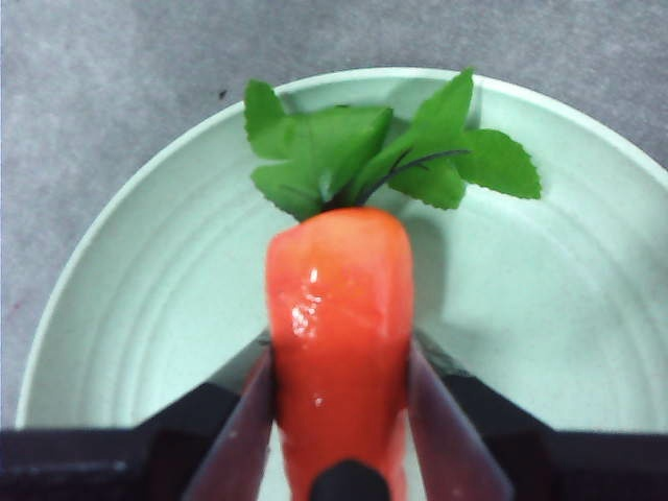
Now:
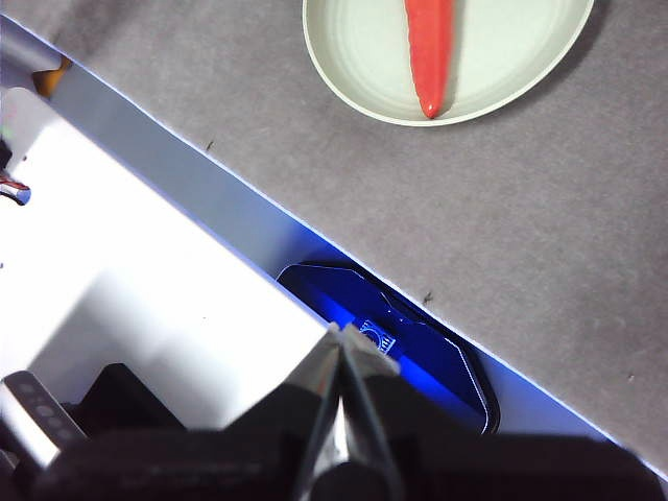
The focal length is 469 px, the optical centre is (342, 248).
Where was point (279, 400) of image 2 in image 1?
on the gripper
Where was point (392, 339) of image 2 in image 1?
out of view
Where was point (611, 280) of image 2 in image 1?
out of view
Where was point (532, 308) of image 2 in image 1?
out of view
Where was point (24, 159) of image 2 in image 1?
out of view
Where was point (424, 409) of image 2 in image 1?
on the gripper
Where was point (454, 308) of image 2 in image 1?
out of view
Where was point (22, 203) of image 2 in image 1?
out of view
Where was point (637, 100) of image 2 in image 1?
out of view
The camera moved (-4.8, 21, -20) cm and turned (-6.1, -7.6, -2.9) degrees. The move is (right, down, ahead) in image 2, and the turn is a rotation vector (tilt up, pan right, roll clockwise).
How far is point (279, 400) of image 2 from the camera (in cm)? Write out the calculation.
Same point in image 1: it moves with the camera, so can't triangulate
Depth ≈ 8.9 cm
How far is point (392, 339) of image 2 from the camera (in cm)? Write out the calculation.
Same point in image 1: out of view, so can't triangulate
Depth ≈ 92.1 cm
